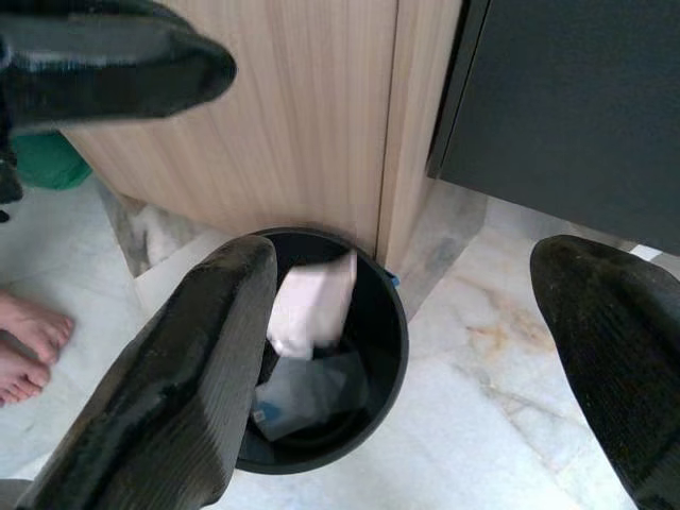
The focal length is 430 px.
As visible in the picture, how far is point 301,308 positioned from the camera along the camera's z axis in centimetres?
56.7

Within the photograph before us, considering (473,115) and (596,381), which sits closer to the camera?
(596,381)

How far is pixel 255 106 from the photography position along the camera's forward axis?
1.452 feet

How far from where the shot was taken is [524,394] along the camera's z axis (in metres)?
0.693

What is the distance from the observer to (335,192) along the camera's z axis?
53.0 cm

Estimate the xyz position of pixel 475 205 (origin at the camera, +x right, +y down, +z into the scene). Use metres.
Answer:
(0.266, -0.086, 0.845)

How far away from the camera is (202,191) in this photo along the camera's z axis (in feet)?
2.272

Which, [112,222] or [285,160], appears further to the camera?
[112,222]

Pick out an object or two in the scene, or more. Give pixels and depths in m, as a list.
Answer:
- black rubbish bin [319, 351]: 0.624 m

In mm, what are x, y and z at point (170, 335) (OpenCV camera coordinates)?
(-24, 12, 60)

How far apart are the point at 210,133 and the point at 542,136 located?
0.407 meters

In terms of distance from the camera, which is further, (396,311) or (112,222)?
(112,222)

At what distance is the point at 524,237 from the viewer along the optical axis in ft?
2.668

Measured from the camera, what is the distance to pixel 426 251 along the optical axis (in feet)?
2.648

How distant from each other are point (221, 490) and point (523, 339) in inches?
29.37

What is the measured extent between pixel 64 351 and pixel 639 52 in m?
0.904

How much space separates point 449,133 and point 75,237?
0.724m

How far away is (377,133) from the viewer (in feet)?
1.343
